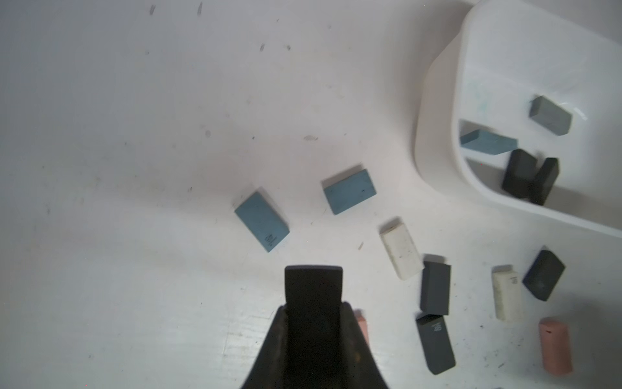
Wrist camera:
Operator: Packing a shelf left to right in the order shown in the photo, does the black rectangular eraser at pixel 431,324 go in after or before the blue eraser at pixel 258,215?
Robot: after
Operator: Which direction, right or left, would the blue eraser at pixel 258,215 need to go to end up on the other side of the black rectangular eraser at pixel 431,324 as seen by the camera?
Robot: right
